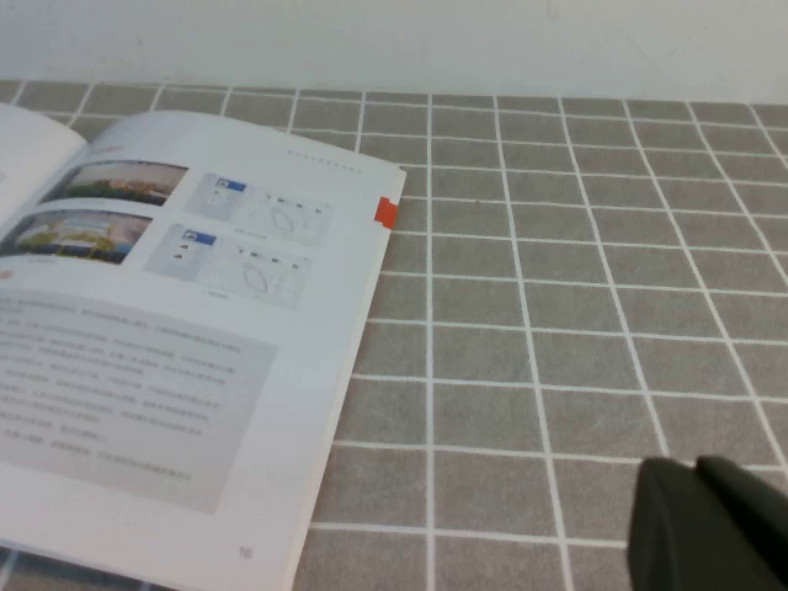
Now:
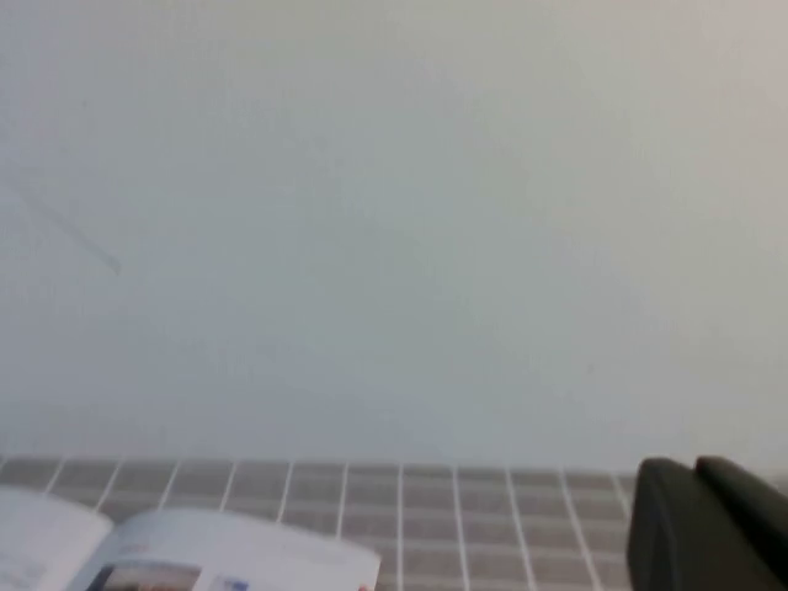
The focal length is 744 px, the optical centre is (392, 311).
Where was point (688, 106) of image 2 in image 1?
out of view
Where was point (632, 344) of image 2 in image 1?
out of view
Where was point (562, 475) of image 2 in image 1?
[623, 101]
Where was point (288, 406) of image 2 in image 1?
[291, 8]
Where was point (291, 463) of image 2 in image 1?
[298, 89]
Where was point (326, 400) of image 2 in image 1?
out of view
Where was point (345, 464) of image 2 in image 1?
[362, 92]
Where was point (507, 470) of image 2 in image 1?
[557, 102]
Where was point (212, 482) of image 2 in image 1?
[204, 104]
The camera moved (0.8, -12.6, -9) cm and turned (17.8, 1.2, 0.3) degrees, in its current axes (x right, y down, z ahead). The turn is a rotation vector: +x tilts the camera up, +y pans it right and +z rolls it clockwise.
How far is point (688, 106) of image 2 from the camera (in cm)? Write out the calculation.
Match in image 1: out of view, so can't triangulate
Depth by eye ≈ 53.6 cm
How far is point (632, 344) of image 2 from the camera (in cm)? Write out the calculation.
Match in image 1: out of view, so can't triangulate
Depth by eye ≈ 63.2 cm
